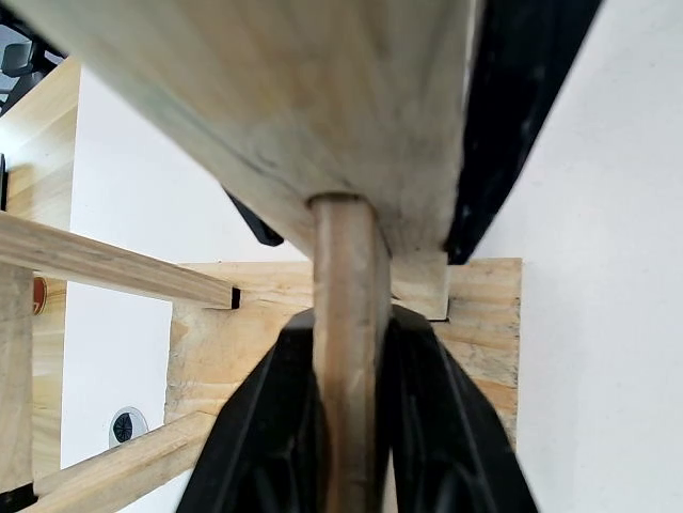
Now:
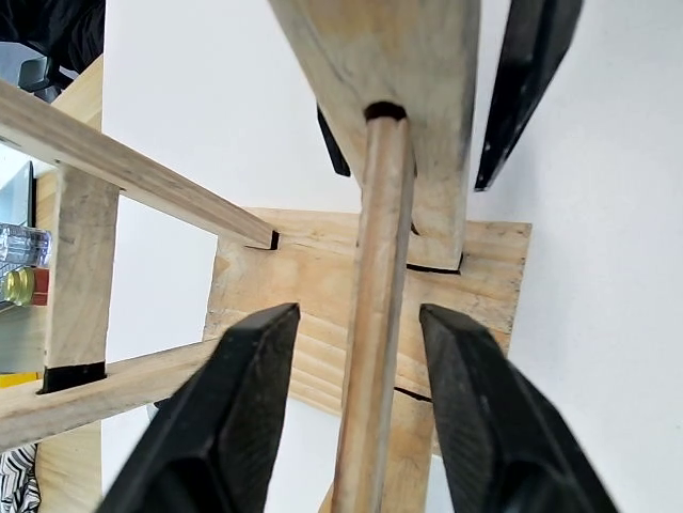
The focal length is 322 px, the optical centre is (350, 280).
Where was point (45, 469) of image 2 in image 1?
out of view
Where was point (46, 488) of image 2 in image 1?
out of view
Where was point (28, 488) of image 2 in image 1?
out of view
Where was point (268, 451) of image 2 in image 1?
on the gripper
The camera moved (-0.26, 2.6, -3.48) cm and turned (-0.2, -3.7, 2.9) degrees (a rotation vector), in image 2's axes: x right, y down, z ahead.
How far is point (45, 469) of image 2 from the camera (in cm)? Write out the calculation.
In image 1: out of view, so can't triangulate
Depth by eye ≈ 49.1 cm
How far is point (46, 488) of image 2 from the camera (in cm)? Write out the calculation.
In image 1: out of view, so can't triangulate
Depth by eye ≈ 48.7 cm
